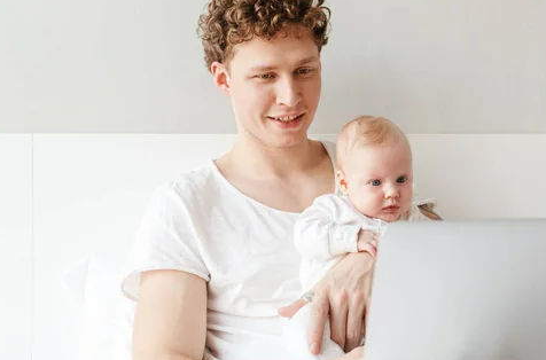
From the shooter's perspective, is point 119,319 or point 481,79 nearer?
point 119,319

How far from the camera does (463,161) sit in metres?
2.13

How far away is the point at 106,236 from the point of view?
78.1 inches

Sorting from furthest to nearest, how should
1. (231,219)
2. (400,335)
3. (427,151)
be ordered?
(427,151) → (231,219) → (400,335)

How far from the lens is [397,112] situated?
217cm

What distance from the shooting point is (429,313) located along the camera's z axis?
3.32 ft

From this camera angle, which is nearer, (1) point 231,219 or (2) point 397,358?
(2) point 397,358

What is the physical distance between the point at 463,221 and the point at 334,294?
56 centimetres

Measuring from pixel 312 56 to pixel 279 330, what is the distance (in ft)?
1.89

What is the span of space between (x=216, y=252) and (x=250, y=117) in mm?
296

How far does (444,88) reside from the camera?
2.20 metres

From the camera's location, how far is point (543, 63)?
224cm

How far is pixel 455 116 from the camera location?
2205 mm

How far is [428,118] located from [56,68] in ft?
3.06

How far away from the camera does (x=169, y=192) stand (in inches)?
69.4

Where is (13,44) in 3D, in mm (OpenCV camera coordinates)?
(-607, -318, 2003)

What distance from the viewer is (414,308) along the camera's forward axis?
1005mm

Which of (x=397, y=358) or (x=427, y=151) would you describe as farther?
(x=427, y=151)

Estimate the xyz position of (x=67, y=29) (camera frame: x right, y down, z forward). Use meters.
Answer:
(-0.49, -0.36, 2.02)

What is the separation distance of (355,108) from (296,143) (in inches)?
14.5

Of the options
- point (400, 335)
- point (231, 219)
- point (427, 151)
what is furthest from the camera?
point (427, 151)

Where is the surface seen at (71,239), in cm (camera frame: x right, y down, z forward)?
(-46, 14, 197)

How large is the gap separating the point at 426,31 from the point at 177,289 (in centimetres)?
98
